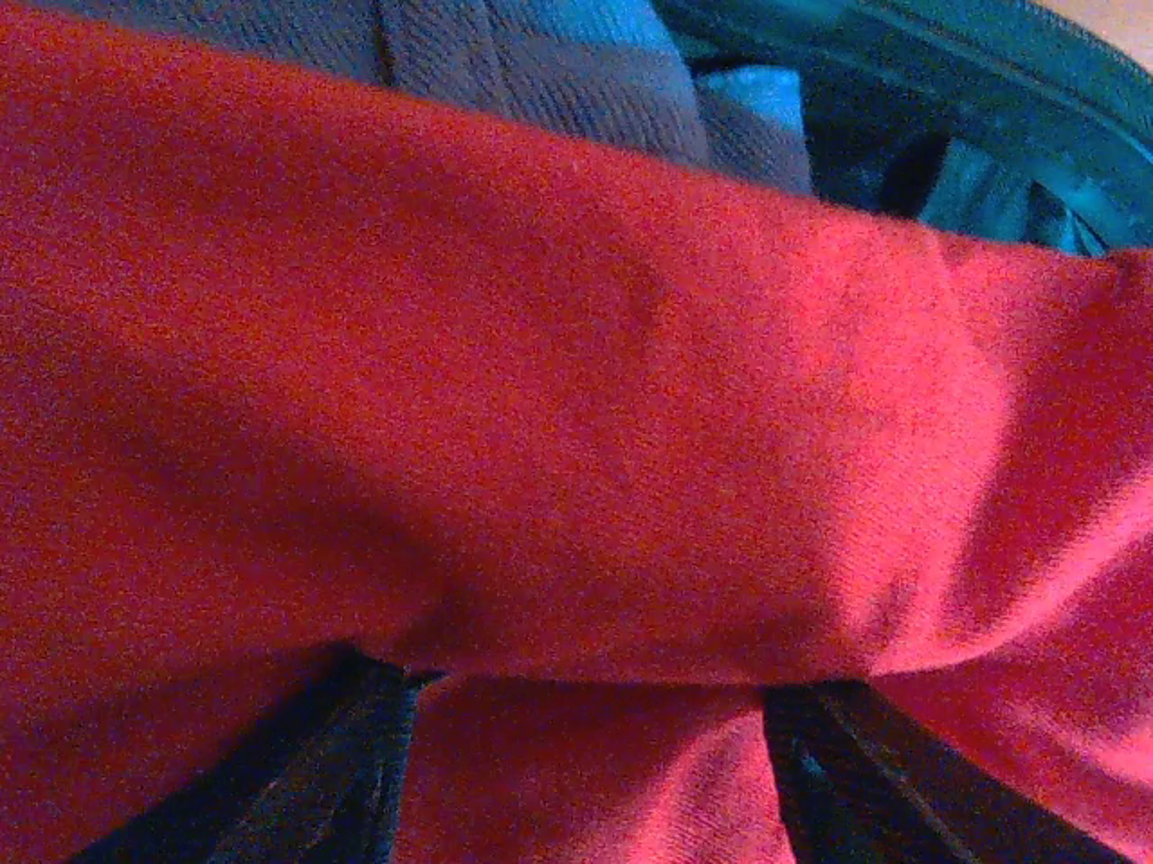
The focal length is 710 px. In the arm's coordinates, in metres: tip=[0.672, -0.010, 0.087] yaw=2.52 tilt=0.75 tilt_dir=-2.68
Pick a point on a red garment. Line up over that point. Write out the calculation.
Red garment: pixel (429, 386)
Spot straight below the gripper: (589, 672)
Gap right in the image ≈ -0.028 m
Gap up in the image ≈ 0.032 m
Image right, in the arm's axes = (cos(yaw), sin(yaw)) = (cos(2.52), sin(2.52)) = (-0.813, 0.582)
Image up, in the arm's axes = (-sin(yaw), cos(yaw)) = (-0.582, -0.813)
Move = gap right · image right + gap up · image up = -0.028 · (-0.813, 0.582) + 0.032 · (-0.582, -0.813) = (0.004, -0.042) m
New position = tip + move = (0.672, -0.010) + (0.004, -0.042) = (0.676, -0.052) m
Distance to move = √(0.004² + (-0.042)²) = 0.042 m
Lined up before moving (within 0.02 m)? 0.042 ≥ 0.02, so no
